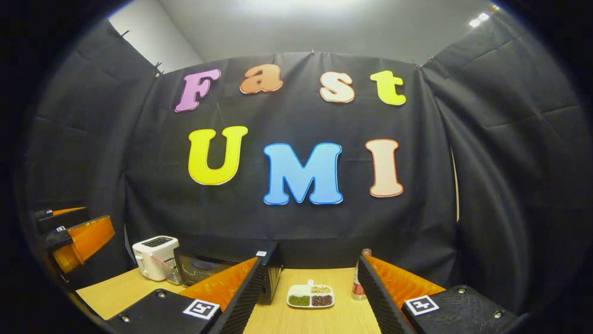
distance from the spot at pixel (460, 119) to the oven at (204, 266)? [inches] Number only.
51.3

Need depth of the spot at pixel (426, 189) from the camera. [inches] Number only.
29.7

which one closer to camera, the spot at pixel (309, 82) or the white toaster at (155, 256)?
white toaster at (155, 256)

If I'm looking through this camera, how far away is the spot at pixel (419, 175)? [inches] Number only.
31.2

